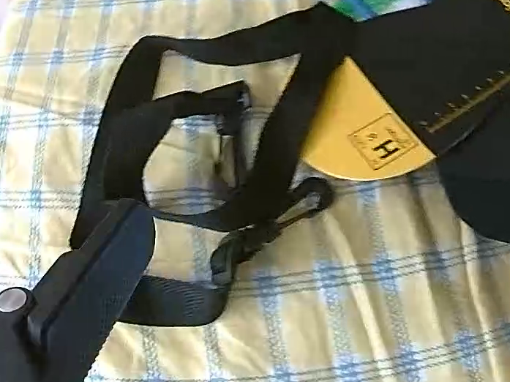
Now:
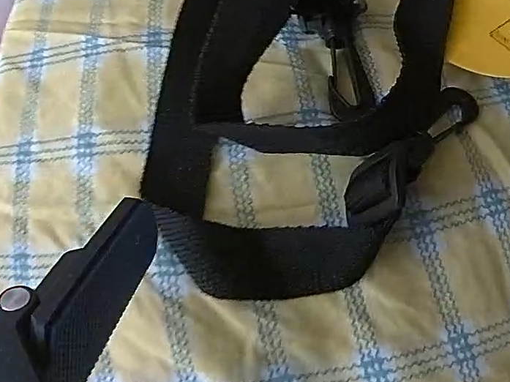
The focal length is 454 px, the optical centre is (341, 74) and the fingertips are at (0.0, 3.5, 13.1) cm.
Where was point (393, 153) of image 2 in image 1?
[236, 237]
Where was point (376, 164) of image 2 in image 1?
[233, 240]
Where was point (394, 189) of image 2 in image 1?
[228, 266]
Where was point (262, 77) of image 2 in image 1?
[163, 158]
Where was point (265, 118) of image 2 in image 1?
[162, 191]
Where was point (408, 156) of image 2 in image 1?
[243, 243]
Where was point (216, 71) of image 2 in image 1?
[120, 160]
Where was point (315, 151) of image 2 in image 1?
[192, 222]
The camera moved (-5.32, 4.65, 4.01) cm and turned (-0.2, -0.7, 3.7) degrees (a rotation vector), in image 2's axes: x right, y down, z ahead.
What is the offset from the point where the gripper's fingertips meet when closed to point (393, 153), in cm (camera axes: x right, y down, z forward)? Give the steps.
In image 1: (236, 237)
Lens distortion: large, but it has little effect on this depth
Without the rotation = (236, 237) rotated by (0.2, 0.7, -3.7) degrees = (253, 241)
Disparity in x = 253 - 393 = -140 px
Pixels from centre = 253 - 341 = -88 px
Depth = (focal length * move right - pixels from centre * move ahead) / disparity = (454 * (-5.32) - (-88) * 4.01) / (-140) = (-2415.28 - (-352.88)) / (-140) = -2062.4 / (-140) = 14.7 cm
Right of the camera = (x - centre x) * depth / focal length = (393 - 341) * 14.7 / 454 = 1.7 cm
Down from the camera = (y - centre y) * depth / focal length = (153 - 74) * 14.7 / 454 = 2.6 cm
From the fingertips = (right, down, depth) - fingertips = (1.7, 2.6, 14.7) - (0.0, 3.5, 13.1) = (1.7, -0.9, 1.6) cm
Would the fingertips close on that exact spot? no
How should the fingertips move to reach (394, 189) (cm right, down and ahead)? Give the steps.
In image 1: (228, 266)
Lens distortion: too large to triangulate
Depth: about 14.3 cm
Right of the camera = (x - centre x) * depth / focal length = (394 - 341) * 14.3 / 454 = 1.7 cm
Down from the camera = (y - centre y) * depth / focal length = (189 - 74) * 14.3 / 454 = 3.6 cm
From the fingertips = (right, down, depth) - fingertips = (1.7, 3.6, 14.3) - (0.0, 3.5, 13.1) = (1.7, 0.1, 1.2) cm
Would the fingertips close on that exact spot? maybe
